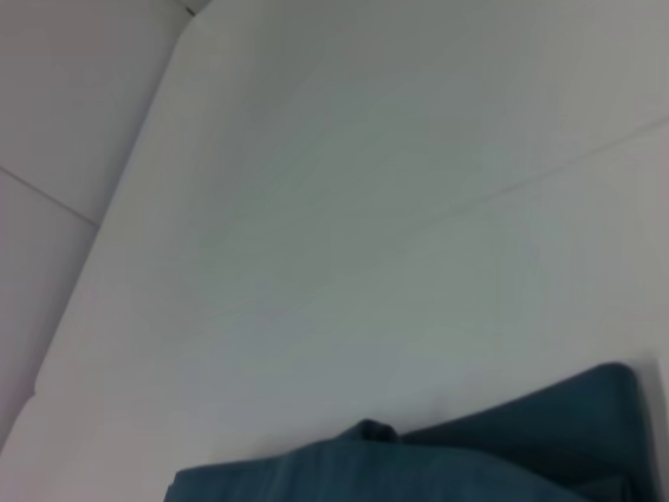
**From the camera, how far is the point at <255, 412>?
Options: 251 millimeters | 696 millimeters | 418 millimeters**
418 millimeters

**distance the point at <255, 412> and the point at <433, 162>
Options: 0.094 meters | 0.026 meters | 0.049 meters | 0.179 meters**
0.179 meters

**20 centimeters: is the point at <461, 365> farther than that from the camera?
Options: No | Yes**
Yes

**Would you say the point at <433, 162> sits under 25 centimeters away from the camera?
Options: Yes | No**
No

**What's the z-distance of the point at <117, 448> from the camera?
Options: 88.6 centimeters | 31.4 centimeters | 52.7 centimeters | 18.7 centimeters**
52.7 centimeters

